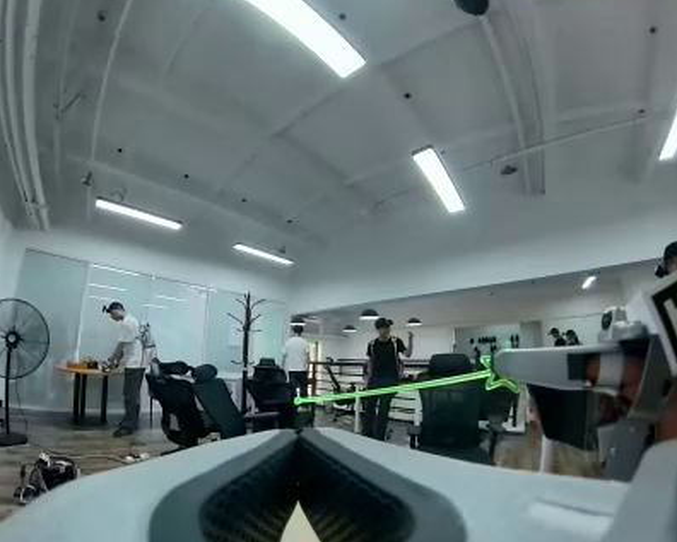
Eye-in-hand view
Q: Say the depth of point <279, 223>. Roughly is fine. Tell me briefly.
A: Looks like 5.1 metres.
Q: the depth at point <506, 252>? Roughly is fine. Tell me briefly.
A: It's 3.9 metres away.
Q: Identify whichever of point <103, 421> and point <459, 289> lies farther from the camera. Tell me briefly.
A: Point <459, 289> is farther.
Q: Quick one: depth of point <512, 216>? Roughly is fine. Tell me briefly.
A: Close to 4.0 metres.
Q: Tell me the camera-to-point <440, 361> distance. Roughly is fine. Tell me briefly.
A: I'd estimate 1.9 metres.
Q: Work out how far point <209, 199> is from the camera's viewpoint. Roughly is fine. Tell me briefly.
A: About 3.9 metres from the camera.
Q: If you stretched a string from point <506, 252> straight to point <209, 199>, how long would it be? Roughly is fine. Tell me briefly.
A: Best guess: 4.9 metres.
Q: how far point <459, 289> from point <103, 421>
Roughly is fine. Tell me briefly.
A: About 5.8 metres.
